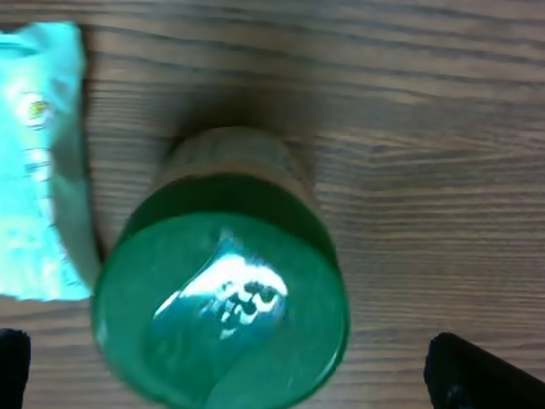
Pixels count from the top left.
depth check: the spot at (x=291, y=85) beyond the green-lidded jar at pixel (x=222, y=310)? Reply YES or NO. YES
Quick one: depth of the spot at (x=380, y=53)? Relative to the camera, the spot at (x=380, y=53) sits at a depth of 15.9 cm.
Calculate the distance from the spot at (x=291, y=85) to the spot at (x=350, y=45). The spot at (x=350, y=45) lies at a distance from the spot at (x=291, y=85) of about 2.6 cm.
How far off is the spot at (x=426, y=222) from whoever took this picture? The spot at (x=426, y=222) appears at a camera distance of 18.8 cm.
